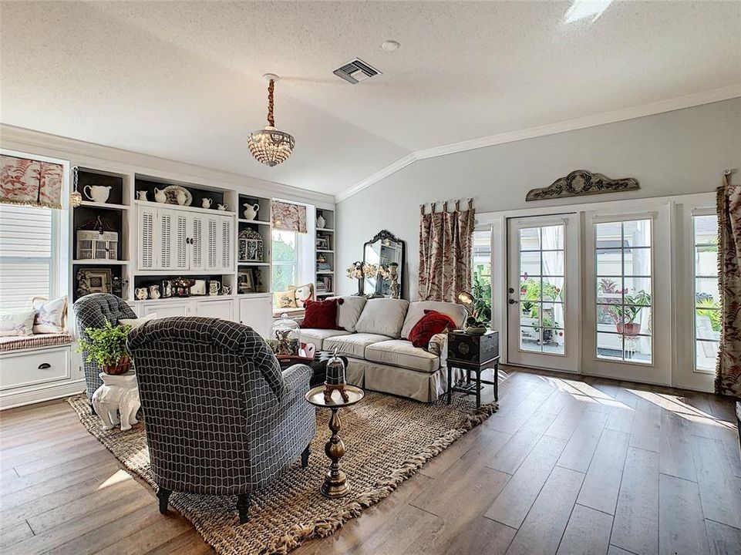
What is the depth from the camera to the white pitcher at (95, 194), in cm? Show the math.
Edge pixels: (83, 191), (110, 193)
True span across the line of sight ≈ 29.0 cm
Span in the image = √((110 − 83)² + (193 − 191)²) = 27 px
Focal length ≈ 400 px
Distance = focal length × true span / span in the image = 400 × 29.0 / 27 = 429.6 cm
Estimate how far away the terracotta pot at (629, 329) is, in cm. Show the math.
Edge pixels: (616, 329), (640, 329)
True span across the line of sight ≈ 26.1 cm
Span in the image = 640 − 616 = 24 px
Distance = focal length × true span / span in the image = 400 × 26.1 / 24 = 435.0 cm
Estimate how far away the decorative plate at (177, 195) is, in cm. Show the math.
Edge pixels: (164, 192), (192, 197)
True span across the line of sight ≈ 35.6 cm
Span in the image = √((192 − 164)² + (197 − 192)²) = 28 px
Distance = focal length × true span / span in the image = 400 × 35.6 / 28 = 508.6 cm
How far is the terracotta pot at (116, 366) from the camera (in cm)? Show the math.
Edge pixels: (103, 372), (130, 360)
True span across the line of sight ≈ 23.1 cm
Span in the image = √((130 − 103)² + (372 − 360)²) = 30 px
Distance = focal length × true span / span in the image = 400 × 23.1 / 30 = 308.0 cm
